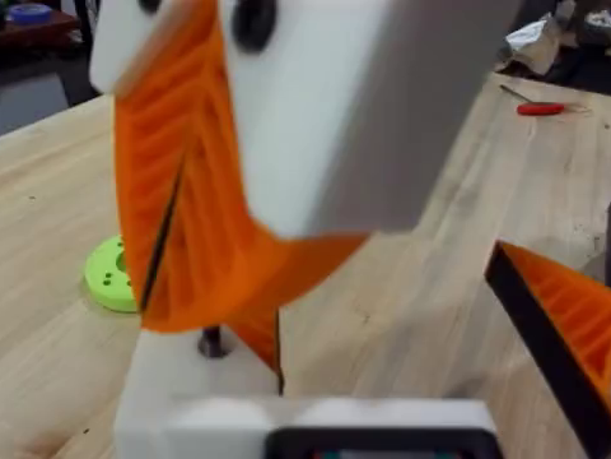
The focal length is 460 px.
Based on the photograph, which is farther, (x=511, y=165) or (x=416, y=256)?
(x=511, y=165)

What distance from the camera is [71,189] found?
0.50 metres

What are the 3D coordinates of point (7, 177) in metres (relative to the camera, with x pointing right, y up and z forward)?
(-0.343, 0.059, 0.512)

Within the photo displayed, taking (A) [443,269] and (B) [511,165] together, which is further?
(B) [511,165]

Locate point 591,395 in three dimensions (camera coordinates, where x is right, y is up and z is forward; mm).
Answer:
(68, -40, 115)

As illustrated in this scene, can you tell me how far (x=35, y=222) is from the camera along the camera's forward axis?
451 millimetres

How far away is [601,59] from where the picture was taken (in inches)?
60.46

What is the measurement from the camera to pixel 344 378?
1.110ft

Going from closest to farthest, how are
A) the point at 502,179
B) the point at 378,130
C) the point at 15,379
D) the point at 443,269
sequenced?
the point at 378,130, the point at 15,379, the point at 443,269, the point at 502,179

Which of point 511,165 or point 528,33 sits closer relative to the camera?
point 511,165

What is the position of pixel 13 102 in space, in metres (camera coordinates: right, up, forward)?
(-0.922, 0.400, 1.410)

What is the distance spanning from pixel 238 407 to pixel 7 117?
1.63 metres

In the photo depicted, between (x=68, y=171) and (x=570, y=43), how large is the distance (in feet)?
5.16

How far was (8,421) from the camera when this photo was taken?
287 mm

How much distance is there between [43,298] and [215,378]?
0.956ft

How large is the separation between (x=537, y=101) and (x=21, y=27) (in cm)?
139.8

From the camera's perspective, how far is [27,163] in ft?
1.76

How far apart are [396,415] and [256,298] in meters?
0.04

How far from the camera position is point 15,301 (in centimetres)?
36.8

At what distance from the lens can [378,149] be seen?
7.5 centimetres

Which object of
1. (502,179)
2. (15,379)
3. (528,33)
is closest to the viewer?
(15,379)

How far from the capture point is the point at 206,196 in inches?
4.27

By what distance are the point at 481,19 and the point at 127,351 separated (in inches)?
13.13
